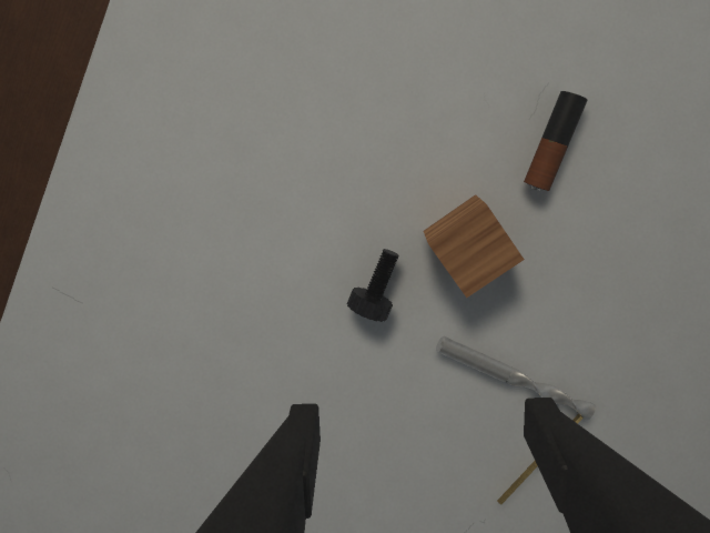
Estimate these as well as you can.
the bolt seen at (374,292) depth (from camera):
339 mm
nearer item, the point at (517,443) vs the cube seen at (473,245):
the cube seen at (473,245)
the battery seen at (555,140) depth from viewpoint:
318 mm
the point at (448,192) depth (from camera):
340 mm
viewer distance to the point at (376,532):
395 mm
